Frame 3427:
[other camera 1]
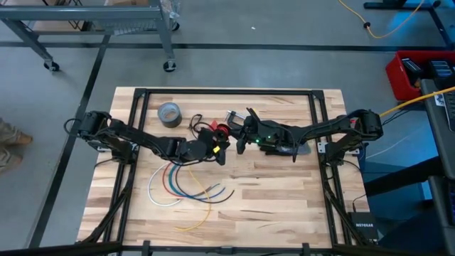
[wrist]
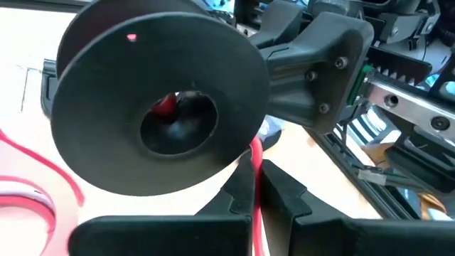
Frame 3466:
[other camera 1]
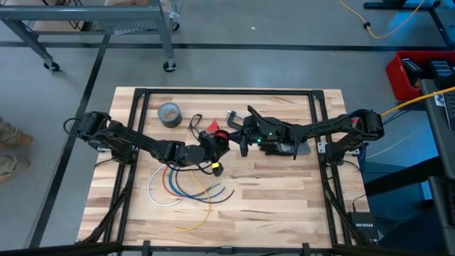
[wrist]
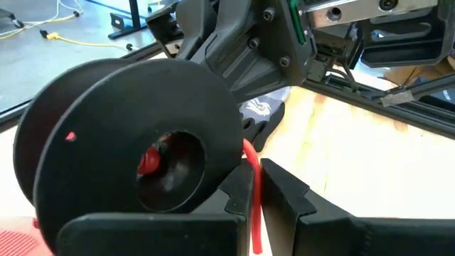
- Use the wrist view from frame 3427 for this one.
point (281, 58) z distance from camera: 11.0 centimeters
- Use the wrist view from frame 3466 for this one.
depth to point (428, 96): 48.6 centimeters
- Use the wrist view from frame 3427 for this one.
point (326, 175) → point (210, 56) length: 44.7 centimeters
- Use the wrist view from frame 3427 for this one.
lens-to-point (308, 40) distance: 11.3 centimeters
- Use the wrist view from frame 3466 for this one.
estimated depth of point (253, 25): 11.2 centimeters
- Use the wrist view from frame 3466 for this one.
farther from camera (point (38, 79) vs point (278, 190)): Point (38, 79)
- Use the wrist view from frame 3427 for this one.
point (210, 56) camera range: 7.4 centimeters
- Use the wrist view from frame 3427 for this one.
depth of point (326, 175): 45.7 centimeters
